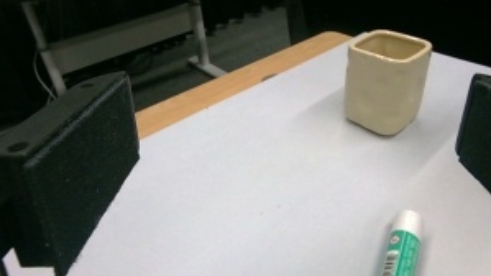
- Say the depth of the cup @ column 394, row 102. Give it in inches.
- 16.4 in
- What would a ruler say the cup @ column 394, row 102 is, lengthwise, in inches?
- 5.1 in
- How wide is the cup @ column 394, row 102, so I know how far to open the claw, in inches?
- 3.6 in
- The white-capped tube @ column 401, row 247 — depth, in inches?
- 11.4 in
- What depth does the camera see the white cap @ column 409, row 220 at, in inches?
- 12.2 in
